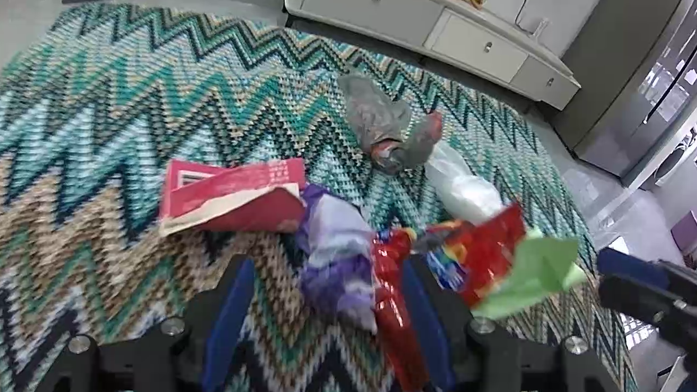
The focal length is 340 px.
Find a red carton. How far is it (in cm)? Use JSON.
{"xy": [246, 198], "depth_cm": 14.4}
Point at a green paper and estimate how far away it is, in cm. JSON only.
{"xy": [544, 267], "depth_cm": 14.1}
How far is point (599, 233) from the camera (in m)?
1.306
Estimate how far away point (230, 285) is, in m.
0.094
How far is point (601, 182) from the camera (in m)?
1.747
